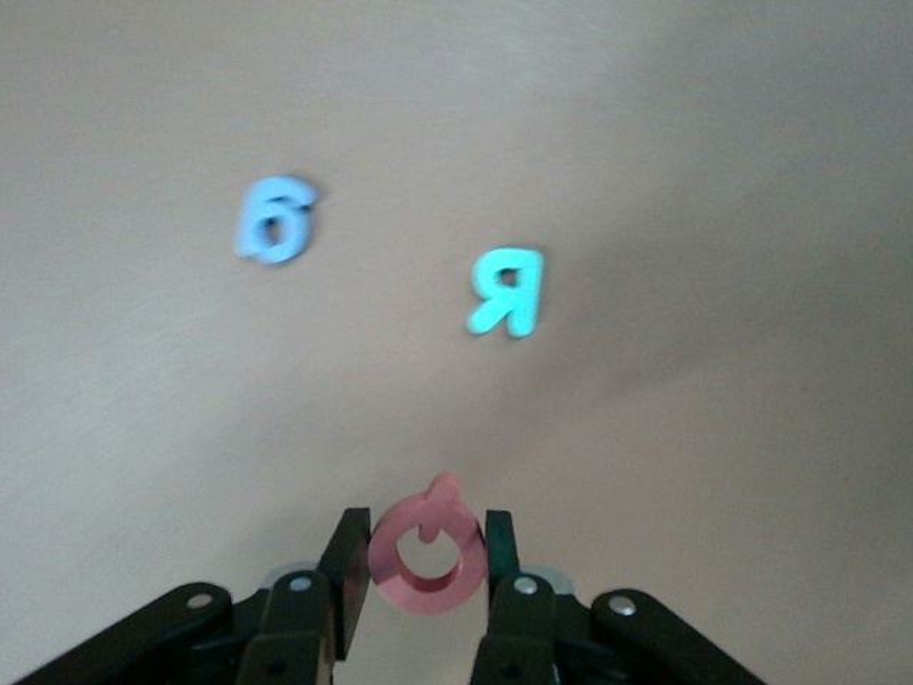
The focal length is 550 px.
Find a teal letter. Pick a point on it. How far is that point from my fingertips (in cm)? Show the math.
Where the fingertips would meet: pixel (426, 557), depth ≈ 16.4 cm
Teal letter: pixel (515, 300), depth ≈ 21.9 cm
Forward = object depth - fingertip depth = 21.9 - 16.4 = 5.5 cm
Right of the fingertips ≈ 3.2 cm
Down from the fingertips ≈ -8.1 cm
Straight-line distance = sqrt(forward^2 + right^2 + down^2) = sqrt(5.5^2 + 3.2^2 + (-8.1)^2) = 10.3 cm
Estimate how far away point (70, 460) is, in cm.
24.3
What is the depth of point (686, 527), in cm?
25.0
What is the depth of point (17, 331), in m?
0.230
